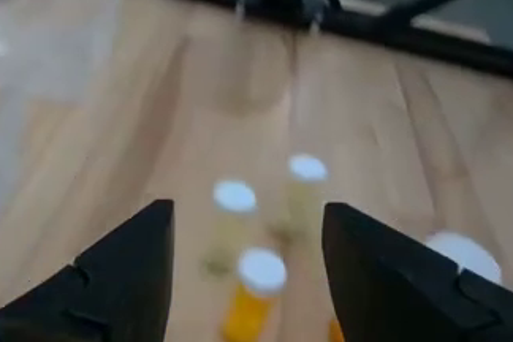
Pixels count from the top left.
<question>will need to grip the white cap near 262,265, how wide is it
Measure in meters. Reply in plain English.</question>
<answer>The true width of the white cap near 262,265 is 0.026 meters.</answer>
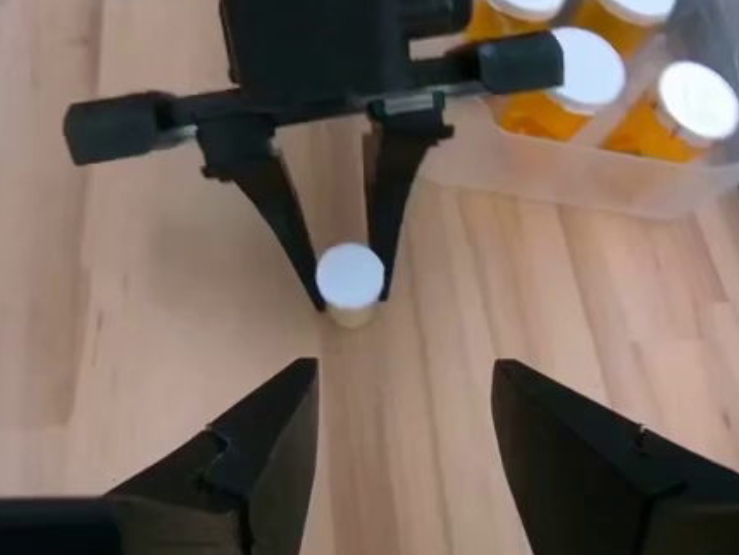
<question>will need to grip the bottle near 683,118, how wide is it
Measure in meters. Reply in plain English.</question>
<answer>The true width of the bottle near 683,118 is 0.049 meters.</answer>
